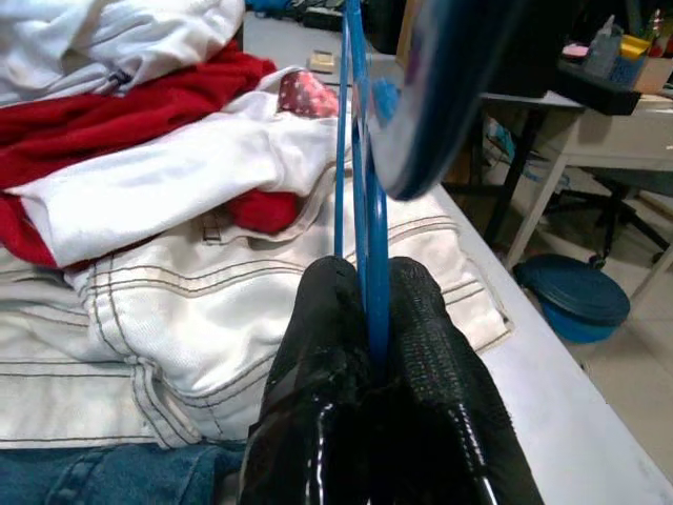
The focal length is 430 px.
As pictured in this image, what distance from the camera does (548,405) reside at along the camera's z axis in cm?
24.5

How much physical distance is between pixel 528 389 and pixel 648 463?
6.5cm

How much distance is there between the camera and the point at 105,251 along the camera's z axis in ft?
0.587

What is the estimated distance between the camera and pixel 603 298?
99.1cm

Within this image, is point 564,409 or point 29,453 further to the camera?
point 564,409

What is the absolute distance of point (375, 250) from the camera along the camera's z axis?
2.60 inches

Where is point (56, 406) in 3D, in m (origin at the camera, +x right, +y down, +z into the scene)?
(-0.117, 0.066, 0.178)

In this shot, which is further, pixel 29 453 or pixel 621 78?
pixel 621 78

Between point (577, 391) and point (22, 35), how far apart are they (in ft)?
1.244

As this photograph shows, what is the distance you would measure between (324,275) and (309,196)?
165 mm

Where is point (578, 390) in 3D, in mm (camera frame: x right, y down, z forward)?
(149, 87, 258)

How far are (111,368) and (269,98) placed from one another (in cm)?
19.4

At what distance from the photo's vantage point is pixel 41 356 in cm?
19.2

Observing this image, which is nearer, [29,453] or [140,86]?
[29,453]

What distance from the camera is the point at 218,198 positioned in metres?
0.199

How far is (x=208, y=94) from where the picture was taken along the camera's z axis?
262 mm

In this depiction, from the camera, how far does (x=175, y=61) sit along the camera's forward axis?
24.5cm

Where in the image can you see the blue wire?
(358, 157)
